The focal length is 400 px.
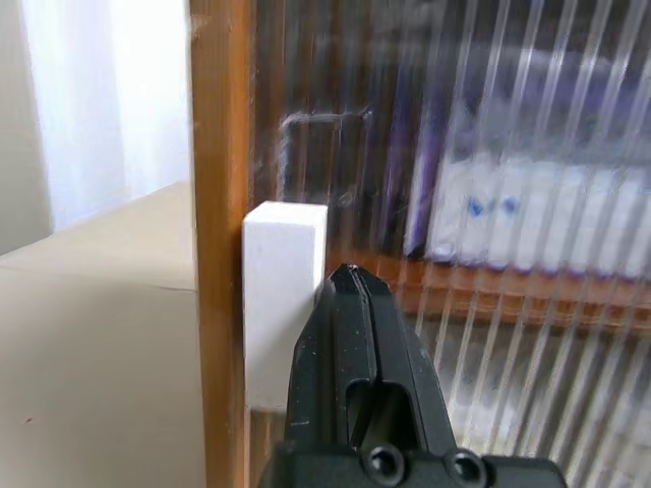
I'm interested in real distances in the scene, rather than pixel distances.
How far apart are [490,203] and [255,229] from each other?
68mm

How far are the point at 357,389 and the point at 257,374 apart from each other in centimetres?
4.1

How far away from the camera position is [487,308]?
12.9 centimetres

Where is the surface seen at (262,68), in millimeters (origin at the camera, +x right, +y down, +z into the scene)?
(-15, -44, 98)

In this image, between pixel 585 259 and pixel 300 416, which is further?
pixel 585 259

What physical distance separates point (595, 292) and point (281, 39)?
0.118m

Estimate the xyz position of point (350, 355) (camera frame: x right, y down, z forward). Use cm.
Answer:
(0.4, 1.9, 6.8)

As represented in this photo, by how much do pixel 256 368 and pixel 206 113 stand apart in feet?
0.204

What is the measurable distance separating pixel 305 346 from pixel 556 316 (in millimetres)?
94

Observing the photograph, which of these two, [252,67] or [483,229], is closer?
[252,67]

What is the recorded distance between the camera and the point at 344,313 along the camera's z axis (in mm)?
81

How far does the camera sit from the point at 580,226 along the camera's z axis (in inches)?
4.65

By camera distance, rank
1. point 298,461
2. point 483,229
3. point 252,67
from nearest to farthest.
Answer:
point 298,461 → point 252,67 → point 483,229

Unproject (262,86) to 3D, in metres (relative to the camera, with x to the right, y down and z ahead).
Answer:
(-0.015, -0.040, 0.100)

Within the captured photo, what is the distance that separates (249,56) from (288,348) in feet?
0.225

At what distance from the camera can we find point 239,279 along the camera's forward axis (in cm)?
10.1

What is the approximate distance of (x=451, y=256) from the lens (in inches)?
4.95

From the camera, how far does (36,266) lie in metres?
0.398

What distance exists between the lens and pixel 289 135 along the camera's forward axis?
0.350 feet

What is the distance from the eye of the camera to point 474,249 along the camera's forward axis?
0.124m

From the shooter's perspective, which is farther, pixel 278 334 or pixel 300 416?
pixel 278 334

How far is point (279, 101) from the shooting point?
10.2 centimetres

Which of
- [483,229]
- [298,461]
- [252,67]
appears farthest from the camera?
[483,229]
